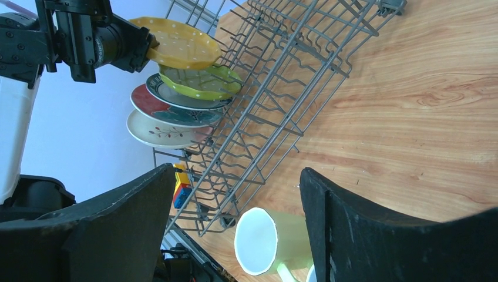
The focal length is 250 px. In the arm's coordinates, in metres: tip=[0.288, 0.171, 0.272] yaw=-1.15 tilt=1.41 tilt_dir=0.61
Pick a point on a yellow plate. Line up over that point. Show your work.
Yellow plate: pixel (187, 50)
Going straight down, the gripper lands at: (405, 214)
Gap right in the image ≈ -0.258 m
Gap up in the image ≈ 0.338 m
Image right, in the arm's axes = (cos(yaw), sin(yaw)) = (cos(-1.15), sin(-1.15)) = (0.408, -0.913)
Image up, in the arm's axes = (-sin(yaw), cos(yaw)) = (0.913, 0.408)
Move = gap right · image right + gap up · image up = -0.258 · (0.408, -0.913) + 0.338 · (0.913, 0.408) = (0.203, 0.373) m
New position = tip + move = (0.288, 0.171) + (0.203, 0.373) = (0.491, 0.544) m
Length of the move = √(0.203² + 0.373²) = 0.425 m
Already lined up (within 0.02 m)? 0.425 ≥ 0.02, so no
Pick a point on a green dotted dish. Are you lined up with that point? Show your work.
Green dotted dish: pixel (198, 84)
Going straight down, the gripper lands at: (405, 214)
Gap right in the image ≈ -0.282 m
Gap up in the image ≈ 0.286 m
Image right, in the arm's axes = (cos(yaw), sin(yaw)) = (cos(-1.15), sin(-1.15)) = (0.408, -0.913)
Image up, in the arm's axes = (-sin(yaw), cos(yaw)) = (0.913, 0.408)
Move = gap right · image right + gap up · image up = -0.282 · (0.408, -0.913) + 0.286 · (0.913, 0.408) = (0.146, 0.374) m
New position = tip + move = (0.288, 0.171) + (0.146, 0.374) = (0.434, 0.545) m
Length of the move = √(0.146² + 0.374²) = 0.401 m
Lined up (within 0.02 m)? 0.401 ≥ 0.02, so no
